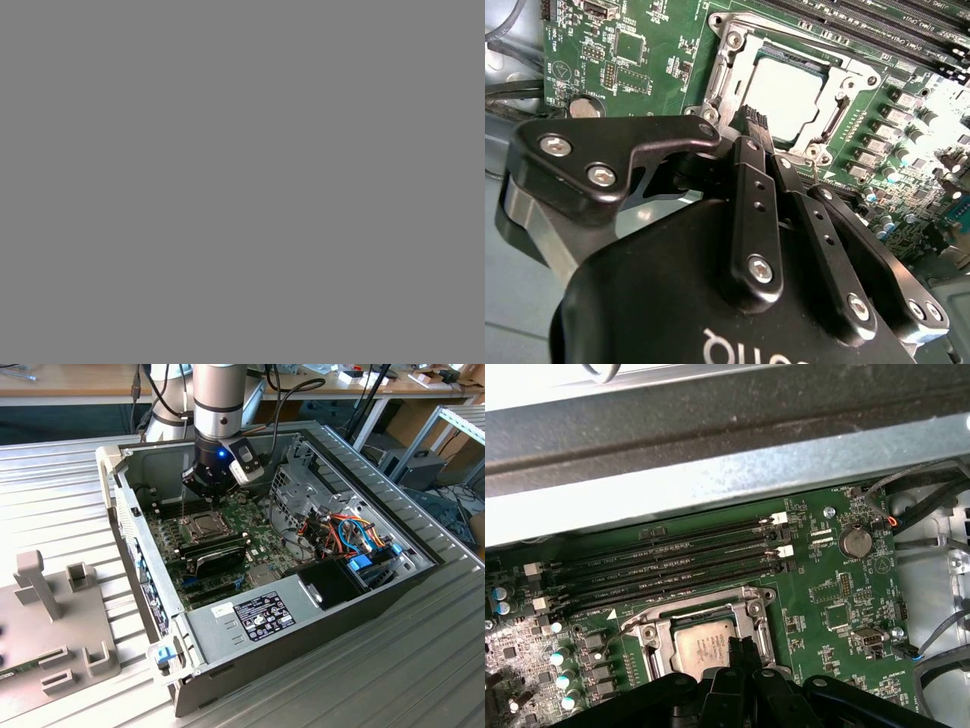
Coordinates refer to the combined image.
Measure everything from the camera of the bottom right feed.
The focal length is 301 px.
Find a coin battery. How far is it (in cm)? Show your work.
Pixel: (855, 541)
Edge pixels: (843, 530), (867, 554)
Size in pixels = √((867 − 843)² + (554 − 530)²) = 34 px
Physical size ≈ 2.3 cm
Distance from the camera = focal length × physical size / size in pixels = 301 × 2.3 / 34 = 20.4 cm
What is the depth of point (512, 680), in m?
0.191
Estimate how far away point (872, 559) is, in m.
0.214
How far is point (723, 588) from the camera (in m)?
0.201
